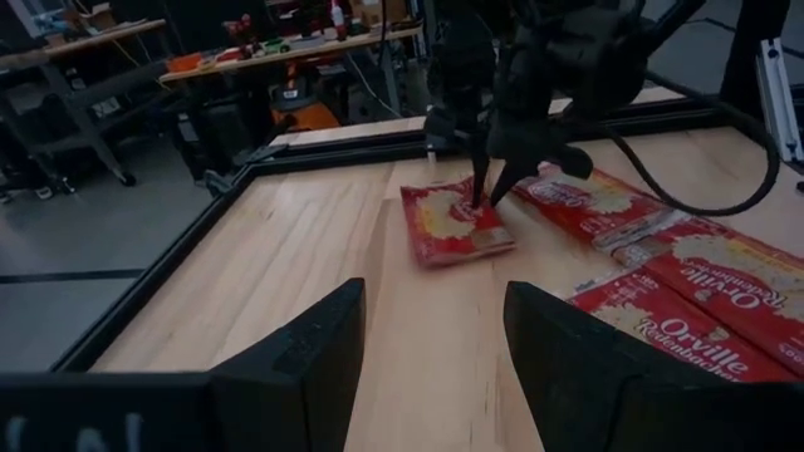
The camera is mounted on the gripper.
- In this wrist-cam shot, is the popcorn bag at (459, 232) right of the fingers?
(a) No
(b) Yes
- b
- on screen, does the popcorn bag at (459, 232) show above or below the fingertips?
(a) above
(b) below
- a
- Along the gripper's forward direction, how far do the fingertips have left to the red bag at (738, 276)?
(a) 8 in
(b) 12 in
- a
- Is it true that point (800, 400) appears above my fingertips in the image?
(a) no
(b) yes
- a
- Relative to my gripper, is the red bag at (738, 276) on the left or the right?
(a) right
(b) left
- a
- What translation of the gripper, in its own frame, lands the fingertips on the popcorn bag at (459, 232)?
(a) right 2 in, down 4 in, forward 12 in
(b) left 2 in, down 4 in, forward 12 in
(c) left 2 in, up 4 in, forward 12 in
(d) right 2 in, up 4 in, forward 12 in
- a
